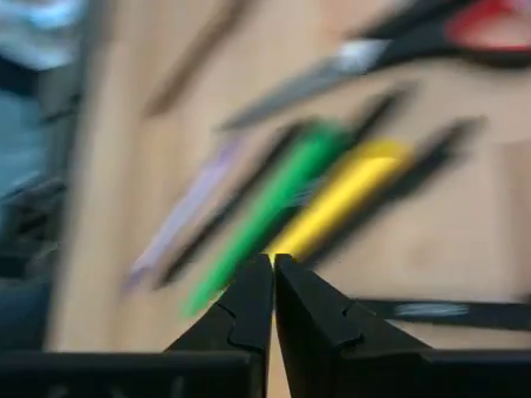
Operator: After the wrist spins the camera 180 degrees about its viewing axis, where does the red-handled scissors seen at (457, 28) appear, left or right? Answer in JSON.
Robot: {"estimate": "left"}
Operator: In the camera view, which side of the red-handled scissors seen at (457, 28), right or left, faces away from the gripper? Answer in JSON.
Robot: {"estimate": "right"}
